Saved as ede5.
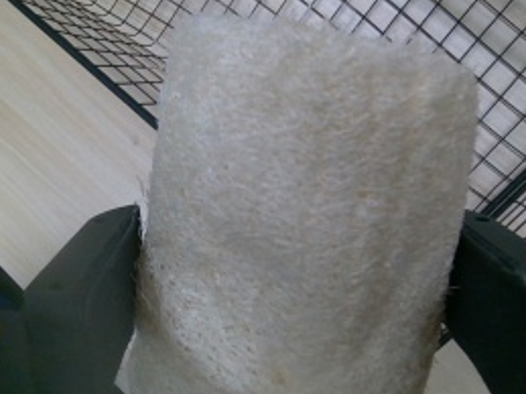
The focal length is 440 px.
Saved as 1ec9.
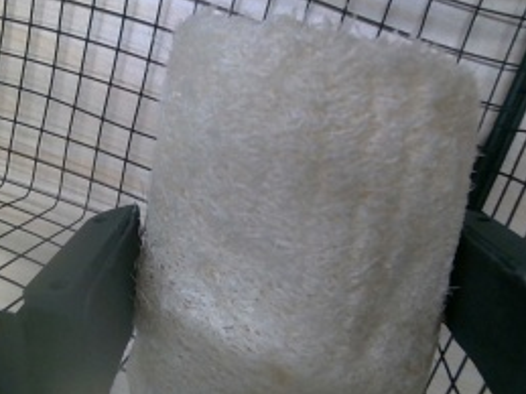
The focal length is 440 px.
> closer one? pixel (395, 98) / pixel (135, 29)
pixel (395, 98)
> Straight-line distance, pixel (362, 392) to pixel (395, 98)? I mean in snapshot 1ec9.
4.8cm
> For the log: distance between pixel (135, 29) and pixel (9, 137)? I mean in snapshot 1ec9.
7.3cm
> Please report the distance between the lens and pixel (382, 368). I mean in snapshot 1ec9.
7.5cm
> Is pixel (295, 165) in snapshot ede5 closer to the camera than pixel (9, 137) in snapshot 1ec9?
yes
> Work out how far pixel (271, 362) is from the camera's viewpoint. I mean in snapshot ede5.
7.2cm
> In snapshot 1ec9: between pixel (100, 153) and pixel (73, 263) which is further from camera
pixel (100, 153)
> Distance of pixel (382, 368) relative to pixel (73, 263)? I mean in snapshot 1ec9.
5.5cm
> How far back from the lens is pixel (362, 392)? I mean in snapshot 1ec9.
7.4cm
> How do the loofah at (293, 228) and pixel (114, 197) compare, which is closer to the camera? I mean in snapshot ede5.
the loofah at (293, 228)
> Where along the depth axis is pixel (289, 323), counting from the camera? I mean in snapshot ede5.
7.0cm
